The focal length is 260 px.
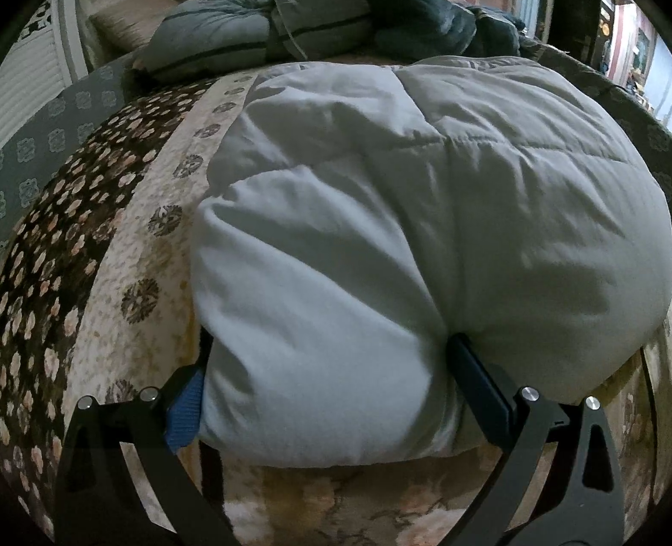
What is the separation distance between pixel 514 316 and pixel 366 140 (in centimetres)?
9.2

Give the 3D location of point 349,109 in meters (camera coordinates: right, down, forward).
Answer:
(0.006, -0.070, 0.098)

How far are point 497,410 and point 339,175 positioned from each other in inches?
3.96

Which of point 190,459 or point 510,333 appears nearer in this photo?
point 510,333

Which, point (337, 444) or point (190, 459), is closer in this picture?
point (337, 444)

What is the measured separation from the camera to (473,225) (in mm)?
91

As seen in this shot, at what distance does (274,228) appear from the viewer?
9.4 centimetres

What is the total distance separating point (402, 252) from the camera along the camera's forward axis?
0.09 metres

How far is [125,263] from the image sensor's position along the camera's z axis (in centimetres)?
21.4

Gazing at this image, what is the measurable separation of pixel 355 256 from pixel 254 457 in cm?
8.6

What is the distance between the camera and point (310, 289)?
90 mm

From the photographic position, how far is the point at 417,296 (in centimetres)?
9.4

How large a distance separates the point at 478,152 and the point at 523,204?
2.7 centimetres

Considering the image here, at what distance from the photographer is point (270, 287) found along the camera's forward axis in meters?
0.09

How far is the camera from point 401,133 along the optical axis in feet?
0.30

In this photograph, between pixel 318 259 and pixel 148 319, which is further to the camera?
pixel 148 319

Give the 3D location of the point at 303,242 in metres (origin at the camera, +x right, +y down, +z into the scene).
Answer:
(-0.012, -0.011, 0.094)

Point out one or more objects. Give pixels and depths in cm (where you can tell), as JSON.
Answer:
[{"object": "pale grey padded garment", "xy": [423, 228], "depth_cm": 9.4}, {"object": "pillow", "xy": [124, 23]}, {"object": "flowered bed cover", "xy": [124, 272], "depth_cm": 20.8}]
